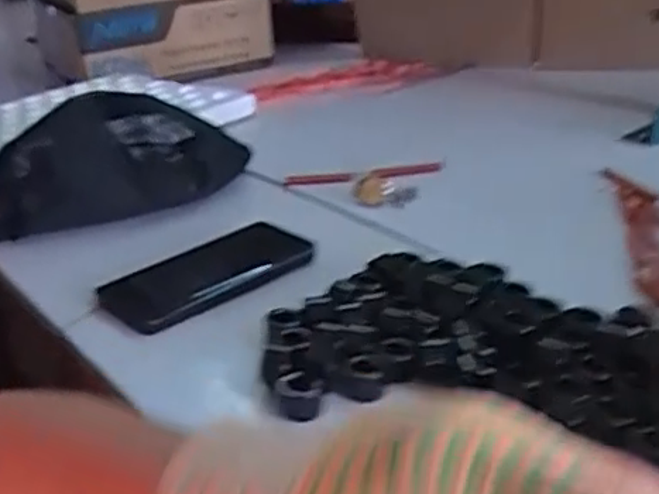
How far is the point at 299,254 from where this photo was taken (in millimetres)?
634

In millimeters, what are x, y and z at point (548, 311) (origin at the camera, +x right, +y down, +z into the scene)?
(142, 42, 525)

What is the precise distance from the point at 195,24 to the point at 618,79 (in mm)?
657

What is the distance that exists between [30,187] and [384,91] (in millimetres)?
555

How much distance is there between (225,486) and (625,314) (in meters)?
0.347

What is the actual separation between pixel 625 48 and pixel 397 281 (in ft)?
2.428

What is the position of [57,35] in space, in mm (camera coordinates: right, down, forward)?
(-484, -375, 1393)

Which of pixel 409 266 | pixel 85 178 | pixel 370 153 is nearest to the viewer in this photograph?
pixel 409 266

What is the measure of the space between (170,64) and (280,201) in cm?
59.7

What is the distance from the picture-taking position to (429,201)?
1026mm

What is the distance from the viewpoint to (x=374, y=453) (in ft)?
0.647

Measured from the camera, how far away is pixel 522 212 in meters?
0.966

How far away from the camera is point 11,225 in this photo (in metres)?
0.735

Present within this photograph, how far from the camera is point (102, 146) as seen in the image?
73.9 centimetres

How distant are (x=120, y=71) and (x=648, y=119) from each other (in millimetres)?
757

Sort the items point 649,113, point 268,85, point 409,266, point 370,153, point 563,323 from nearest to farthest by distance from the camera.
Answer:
point 563,323
point 409,266
point 649,113
point 370,153
point 268,85

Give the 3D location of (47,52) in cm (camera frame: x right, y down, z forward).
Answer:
(-52.3, -36.0, 145.1)

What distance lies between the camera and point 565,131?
36.32 inches

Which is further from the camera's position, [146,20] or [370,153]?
[146,20]

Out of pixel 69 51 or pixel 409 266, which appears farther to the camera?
pixel 69 51

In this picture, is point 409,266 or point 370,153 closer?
point 409,266

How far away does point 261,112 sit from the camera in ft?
3.522

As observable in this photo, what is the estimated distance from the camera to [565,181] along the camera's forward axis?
0.912m
